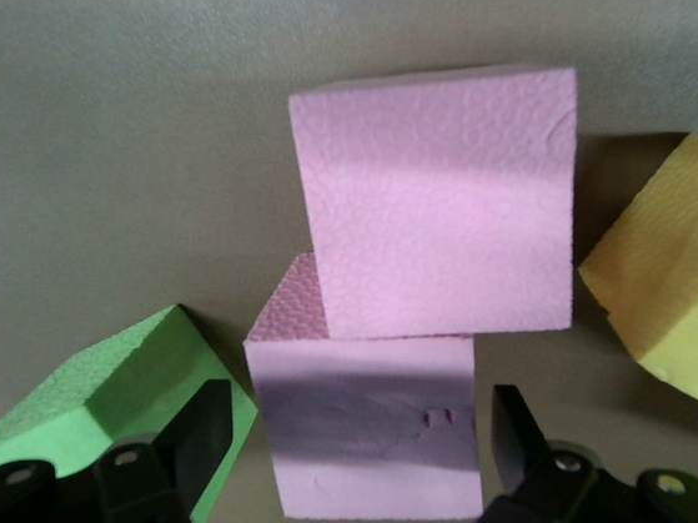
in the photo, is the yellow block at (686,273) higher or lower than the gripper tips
higher
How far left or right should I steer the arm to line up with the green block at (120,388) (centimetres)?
left 7.8 cm
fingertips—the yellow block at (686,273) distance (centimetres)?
around 10.8 cm
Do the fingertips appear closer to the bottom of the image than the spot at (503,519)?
no
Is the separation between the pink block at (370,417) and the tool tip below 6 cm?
yes
